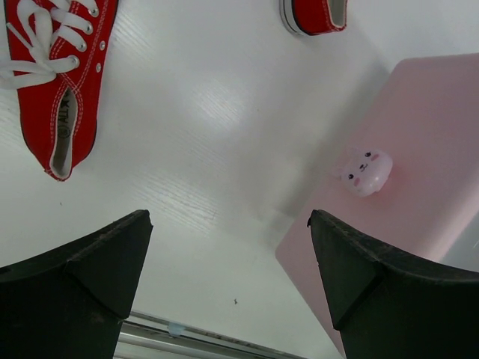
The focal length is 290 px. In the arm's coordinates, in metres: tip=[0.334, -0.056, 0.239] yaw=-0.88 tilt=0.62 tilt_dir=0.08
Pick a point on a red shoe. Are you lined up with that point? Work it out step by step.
Red shoe: pixel (310, 18)
Spot straight below the gripper: (163, 130)
Offset right in the image ≈ 0.158 m
Offset up in the image ≈ 0.117 m
Image right, in the arm's axes = (cos(yaw), sin(yaw)) = (cos(-0.88), sin(-0.88)) = (0.637, -0.771)
Image up, in the arm's axes = (-sin(yaw), cos(yaw)) = (0.771, 0.637)
Move = offset right × image right + offset up × image up = 0.158 × (0.637, -0.771) + 0.117 × (0.771, 0.637) = (0.191, -0.047) m
New position = tip + move = (0.334, -0.056) + (0.191, -0.047) = (0.525, -0.103) m
Length of the move = √(0.191² + (-0.047)²) = 0.197 m
Lined up (within 0.02 m)? 0.197 ≥ 0.02, so no
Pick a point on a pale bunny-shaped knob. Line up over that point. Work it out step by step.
Pale bunny-shaped knob: pixel (364, 175)
Spot straight below the gripper: (163, 130)
Offset right in the image ≈ 0.168 m
Offset up in the image ≈ -0.030 m
Image right, in the arm's axes = (cos(yaw), sin(yaw)) = (cos(-0.88), sin(-0.88)) = (0.637, -0.771)
Image up, in the arm's axes = (-sin(yaw), cos(yaw)) = (0.771, 0.637)
Move = offset right × image right + offset up × image up = 0.168 × (0.637, -0.771) + (-0.030) × (0.771, 0.637) = (0.084, -0.149) m
New position = tip + move = (0.334, -0.056) + (0.084, -0.149) = (0.418, -0.205) m
Length of the move = √(0.084² + (-0.149)²) = 0.171 m
Lined up to begin with (within 0.02 m)? 0.171 ≥ 0.02, so no
